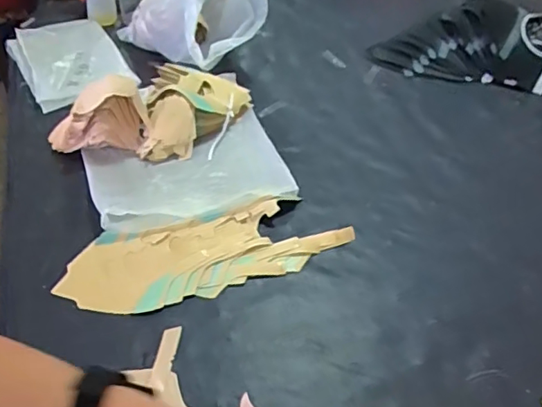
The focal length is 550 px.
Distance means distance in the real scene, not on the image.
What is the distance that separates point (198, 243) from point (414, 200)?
327 mm

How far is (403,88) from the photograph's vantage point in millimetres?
1068

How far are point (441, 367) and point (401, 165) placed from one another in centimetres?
35.9

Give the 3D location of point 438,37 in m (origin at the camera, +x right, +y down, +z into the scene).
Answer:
(0.317, -0.316, 1.133)

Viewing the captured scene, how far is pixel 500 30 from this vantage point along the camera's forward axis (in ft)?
3.474

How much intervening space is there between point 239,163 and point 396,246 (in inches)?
10.74

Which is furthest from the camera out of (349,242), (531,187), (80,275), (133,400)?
(531,187)

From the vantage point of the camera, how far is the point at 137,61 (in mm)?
1160

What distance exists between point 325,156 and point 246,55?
368mm

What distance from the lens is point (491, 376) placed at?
1.985 feet

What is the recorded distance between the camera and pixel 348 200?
83.3 centimetres

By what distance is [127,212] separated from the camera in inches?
29.05

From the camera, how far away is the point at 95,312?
63.8cm

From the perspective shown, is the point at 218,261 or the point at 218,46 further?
the point at 218,46

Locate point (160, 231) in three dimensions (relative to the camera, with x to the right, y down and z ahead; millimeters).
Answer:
(-152, 38, 741)

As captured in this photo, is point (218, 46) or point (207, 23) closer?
point (218, 46)

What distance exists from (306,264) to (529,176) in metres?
0.373

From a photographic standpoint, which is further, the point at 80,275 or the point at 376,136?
the point at 376,136

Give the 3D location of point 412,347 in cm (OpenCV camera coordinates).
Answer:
(16.2, 16.6, 63.8)

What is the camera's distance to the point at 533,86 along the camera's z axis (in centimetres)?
105.9

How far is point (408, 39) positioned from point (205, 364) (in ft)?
2.737

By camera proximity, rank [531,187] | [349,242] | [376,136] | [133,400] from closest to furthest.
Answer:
[133,400] → [349,242] → [531,187] → [376,136]

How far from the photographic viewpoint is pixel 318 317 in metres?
0.659
